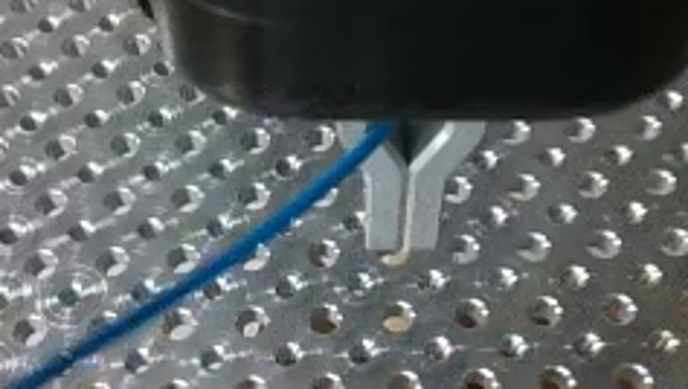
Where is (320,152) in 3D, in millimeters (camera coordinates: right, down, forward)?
(-7, -13, 270)

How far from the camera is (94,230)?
0.26 meters

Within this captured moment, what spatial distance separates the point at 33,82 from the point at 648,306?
200 mm

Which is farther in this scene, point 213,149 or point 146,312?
point 213,149

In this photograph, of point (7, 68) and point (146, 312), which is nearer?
point (146, 312)

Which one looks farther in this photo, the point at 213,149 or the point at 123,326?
the point at 213,149

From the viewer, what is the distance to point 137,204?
261 millimetres

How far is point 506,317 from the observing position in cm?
24.3

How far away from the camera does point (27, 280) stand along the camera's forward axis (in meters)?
0.25

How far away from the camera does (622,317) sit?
244 mm

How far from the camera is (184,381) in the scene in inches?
9.23

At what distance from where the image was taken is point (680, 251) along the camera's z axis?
0.829 feet

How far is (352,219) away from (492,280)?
4.4 cm

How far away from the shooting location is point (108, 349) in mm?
239

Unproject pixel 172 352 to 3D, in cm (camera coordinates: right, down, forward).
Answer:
(-4.6, 4.3, 23.8)

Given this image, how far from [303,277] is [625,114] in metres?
0.11

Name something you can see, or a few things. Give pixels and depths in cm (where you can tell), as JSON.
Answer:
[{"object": "perforated table", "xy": [651, 384], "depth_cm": 23.3}, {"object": "blue cable", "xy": [65, 355]}]
